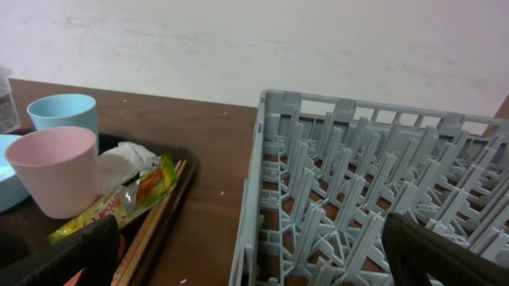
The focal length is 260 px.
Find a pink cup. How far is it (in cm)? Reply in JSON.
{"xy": [52, 156], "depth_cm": 28.9}
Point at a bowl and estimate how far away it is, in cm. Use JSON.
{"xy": [13, 191], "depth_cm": 27.7}
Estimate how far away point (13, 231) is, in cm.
26.4
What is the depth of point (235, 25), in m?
0.528
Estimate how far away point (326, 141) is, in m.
0.433
